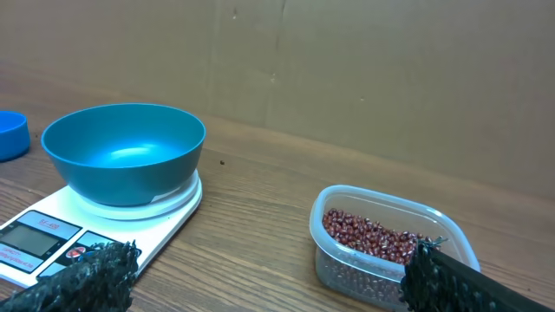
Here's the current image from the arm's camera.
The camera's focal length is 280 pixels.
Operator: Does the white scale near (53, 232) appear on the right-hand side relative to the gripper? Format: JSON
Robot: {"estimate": false}
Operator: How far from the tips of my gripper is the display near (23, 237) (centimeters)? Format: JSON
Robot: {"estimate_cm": 30.8}
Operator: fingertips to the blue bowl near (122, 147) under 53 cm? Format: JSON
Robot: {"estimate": true}
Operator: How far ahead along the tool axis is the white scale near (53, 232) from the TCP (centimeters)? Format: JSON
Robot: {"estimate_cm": 15.0}
